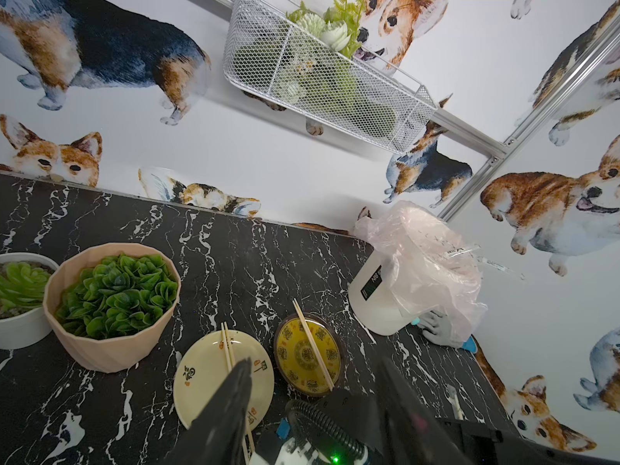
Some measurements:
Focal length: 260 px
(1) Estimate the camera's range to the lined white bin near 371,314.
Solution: 59.5 cm
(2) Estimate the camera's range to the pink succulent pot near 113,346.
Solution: 29.9 cm
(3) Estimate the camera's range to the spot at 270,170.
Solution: 67.1 cm
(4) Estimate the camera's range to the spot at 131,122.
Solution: 52.0 cm
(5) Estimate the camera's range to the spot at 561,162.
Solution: 66.8 cm
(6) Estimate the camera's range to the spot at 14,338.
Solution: 32.0 cm
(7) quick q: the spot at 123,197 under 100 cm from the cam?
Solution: yes
